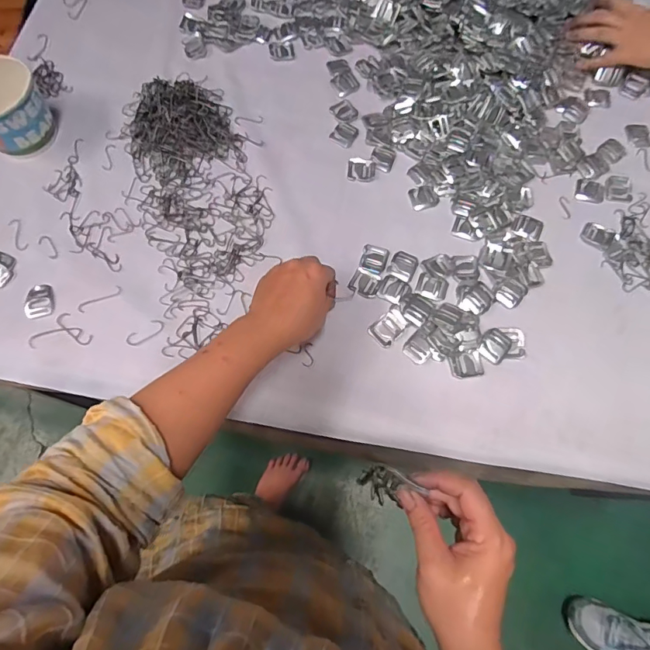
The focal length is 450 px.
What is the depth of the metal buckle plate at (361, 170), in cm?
57.6
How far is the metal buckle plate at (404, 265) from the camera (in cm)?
53.4
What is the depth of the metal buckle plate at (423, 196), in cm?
56.6
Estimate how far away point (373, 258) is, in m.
0.532
